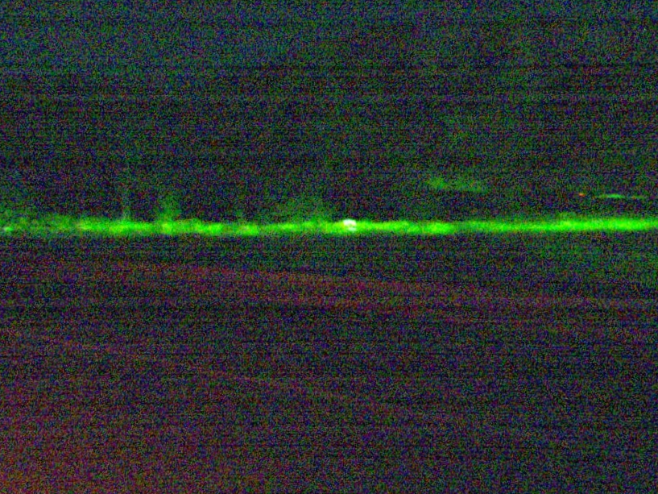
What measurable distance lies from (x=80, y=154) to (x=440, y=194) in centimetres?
2994

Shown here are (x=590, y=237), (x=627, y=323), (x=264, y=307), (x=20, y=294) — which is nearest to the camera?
(x=627, y=323)

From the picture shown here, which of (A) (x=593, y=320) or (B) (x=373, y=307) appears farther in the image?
(B) (x=373, y=307)

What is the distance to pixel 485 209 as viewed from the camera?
60.6 meters

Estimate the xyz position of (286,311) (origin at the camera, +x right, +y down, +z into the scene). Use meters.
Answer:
(-0.50, 0.72, 9.45)

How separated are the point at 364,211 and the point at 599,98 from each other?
17.9m

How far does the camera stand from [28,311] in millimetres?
10975

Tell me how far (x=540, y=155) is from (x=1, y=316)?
160 feet

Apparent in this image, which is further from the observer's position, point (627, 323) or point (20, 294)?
point (20, 294)

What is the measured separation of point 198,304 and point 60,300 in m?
1.76

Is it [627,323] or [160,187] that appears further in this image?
[160,187]

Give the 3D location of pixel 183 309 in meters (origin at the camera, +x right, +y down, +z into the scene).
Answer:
(-1.64, 0.67, 9.08)

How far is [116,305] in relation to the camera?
1011cm

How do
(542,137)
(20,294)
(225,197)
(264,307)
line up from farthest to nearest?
(225,197) → (542,137) → (20,294) → (264,307)

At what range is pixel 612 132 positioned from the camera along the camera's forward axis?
57.5 meters

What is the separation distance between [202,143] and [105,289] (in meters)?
54.8

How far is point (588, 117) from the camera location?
5323 cm

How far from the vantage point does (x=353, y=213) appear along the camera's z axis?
5786 centimetres

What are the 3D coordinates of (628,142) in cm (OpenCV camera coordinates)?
(1751, -599, 4704)

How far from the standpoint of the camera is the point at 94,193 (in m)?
75.2

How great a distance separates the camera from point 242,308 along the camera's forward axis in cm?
952

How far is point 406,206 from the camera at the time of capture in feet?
176

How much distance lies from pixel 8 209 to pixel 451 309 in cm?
7102
